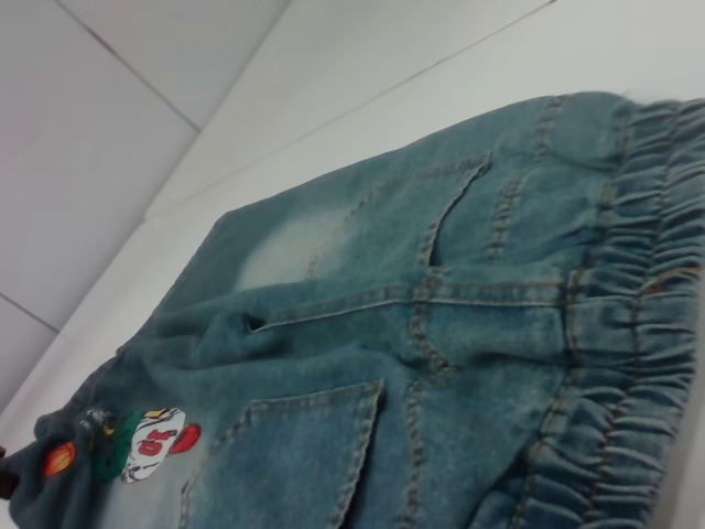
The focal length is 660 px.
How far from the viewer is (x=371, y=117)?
1.934 feet

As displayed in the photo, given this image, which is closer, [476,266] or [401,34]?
[476,266]

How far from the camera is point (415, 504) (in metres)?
0.267

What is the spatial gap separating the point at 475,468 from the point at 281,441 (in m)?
0.134

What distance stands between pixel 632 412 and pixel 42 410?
2.172 ft

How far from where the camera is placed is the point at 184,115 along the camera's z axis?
1061mm

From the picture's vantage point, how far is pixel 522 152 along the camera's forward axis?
1.218ft

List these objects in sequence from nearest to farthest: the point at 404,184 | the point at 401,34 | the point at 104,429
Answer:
the point at 404,184
the point at 104,429
the point at 401,34

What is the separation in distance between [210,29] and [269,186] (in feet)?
1.842

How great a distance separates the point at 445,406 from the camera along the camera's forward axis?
288 millimetres

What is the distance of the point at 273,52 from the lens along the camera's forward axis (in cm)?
108.2

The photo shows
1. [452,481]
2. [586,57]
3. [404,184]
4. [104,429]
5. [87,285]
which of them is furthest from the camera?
[87,285]

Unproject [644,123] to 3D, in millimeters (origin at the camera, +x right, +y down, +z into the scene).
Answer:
(134, -67, 315)

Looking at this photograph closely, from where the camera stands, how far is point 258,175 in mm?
721

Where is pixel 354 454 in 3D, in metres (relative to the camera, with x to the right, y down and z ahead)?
(-0.002, 0.088, 0.312)

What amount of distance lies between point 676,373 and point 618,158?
12.6 cm

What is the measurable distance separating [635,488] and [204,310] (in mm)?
355

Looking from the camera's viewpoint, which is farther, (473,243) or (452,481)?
(473,243)

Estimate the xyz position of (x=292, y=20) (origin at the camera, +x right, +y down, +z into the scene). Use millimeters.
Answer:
(-113, -418, 1142)

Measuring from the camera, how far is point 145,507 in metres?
0.420

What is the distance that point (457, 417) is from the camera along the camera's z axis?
0.915ft

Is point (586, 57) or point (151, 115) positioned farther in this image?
point (151, 115)

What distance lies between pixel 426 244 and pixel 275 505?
159mm
